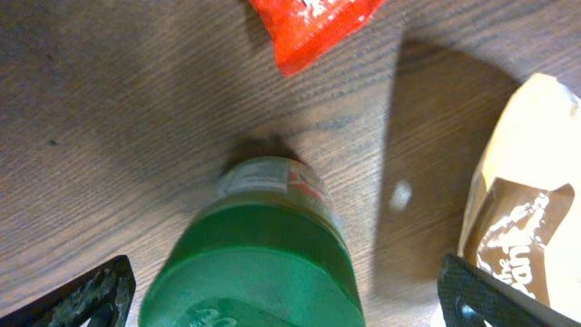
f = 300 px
- Tell me how far it is between the spot at (276, 233) and the spot at (294, 235). In cm, please. Just the number.
= 0.5
- how far away is the spot at (276, 233) from the camera in this shot
In cm, please. Just the number.
= 8.2
- what's the real distance the spot at (234, 84) to the spot at (525, 251)
In cm, please. Just the number.
= 15.6
- The spot at (234, 84) is how far from the camera in cm? Just the number.
= 14.3
